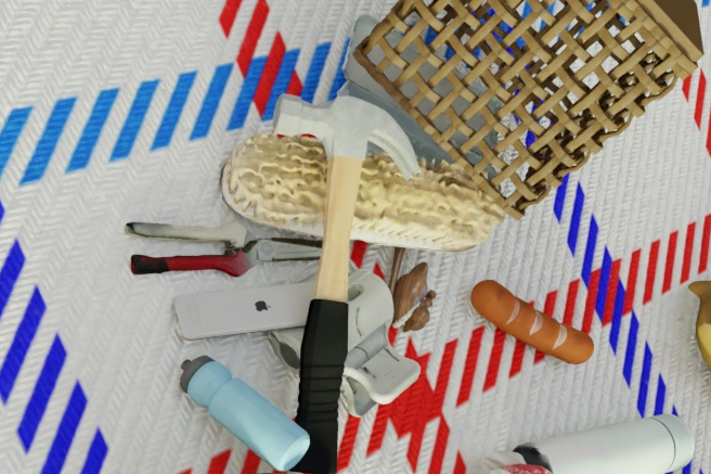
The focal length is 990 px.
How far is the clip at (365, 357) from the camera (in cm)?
92.6
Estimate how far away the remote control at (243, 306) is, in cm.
87.9
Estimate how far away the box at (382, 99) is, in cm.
104.9
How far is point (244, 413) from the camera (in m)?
0.81
